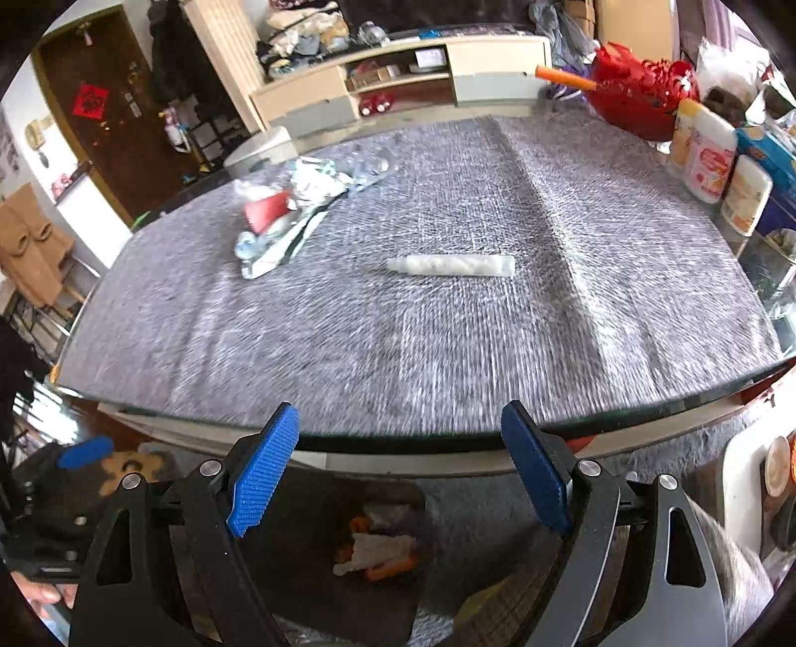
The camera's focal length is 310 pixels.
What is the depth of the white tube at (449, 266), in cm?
21.0
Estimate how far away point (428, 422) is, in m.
0.150
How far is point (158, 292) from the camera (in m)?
0.301
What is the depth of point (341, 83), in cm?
110.4
